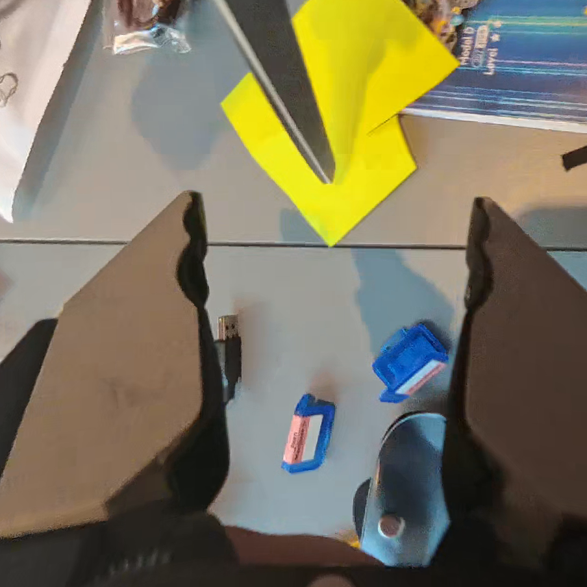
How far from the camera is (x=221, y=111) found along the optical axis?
212 millimetres

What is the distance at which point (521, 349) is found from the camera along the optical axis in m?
0.082

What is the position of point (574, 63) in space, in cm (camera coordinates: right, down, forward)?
(8.8, -7.2, 14.9)

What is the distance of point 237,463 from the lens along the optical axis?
0.323m

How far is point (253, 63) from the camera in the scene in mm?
131

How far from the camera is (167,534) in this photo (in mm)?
69

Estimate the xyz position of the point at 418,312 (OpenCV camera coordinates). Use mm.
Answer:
(65, 8, 264)

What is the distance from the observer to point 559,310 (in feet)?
0.289

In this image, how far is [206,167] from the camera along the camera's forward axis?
218 millimetres

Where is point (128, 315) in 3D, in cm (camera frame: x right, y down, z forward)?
(-2.8, 0.3, 9.4)

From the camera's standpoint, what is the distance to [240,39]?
0.124 meters

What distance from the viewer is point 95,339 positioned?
90 mm

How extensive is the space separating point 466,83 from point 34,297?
333 millimetres
